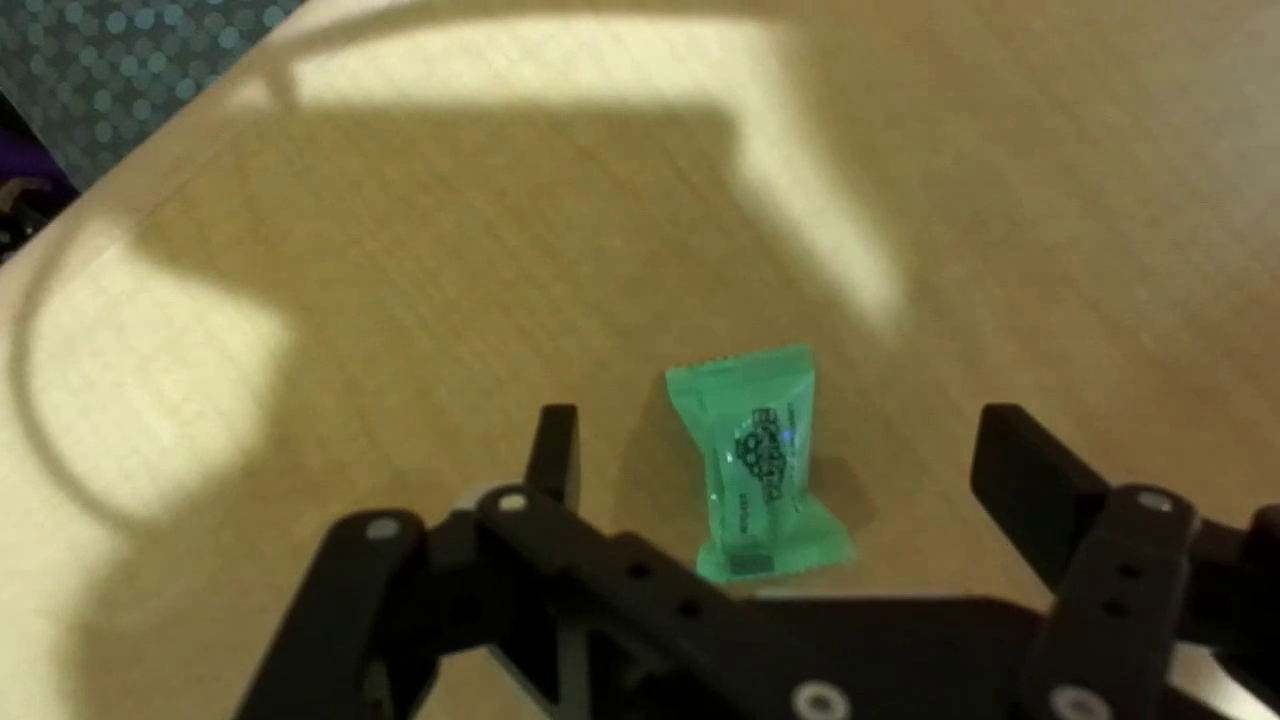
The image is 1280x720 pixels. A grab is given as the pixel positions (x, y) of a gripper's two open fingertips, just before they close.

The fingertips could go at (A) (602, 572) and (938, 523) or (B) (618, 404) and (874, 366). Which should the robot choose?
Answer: A

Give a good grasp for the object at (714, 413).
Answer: [[611, 521], [922, 506]]

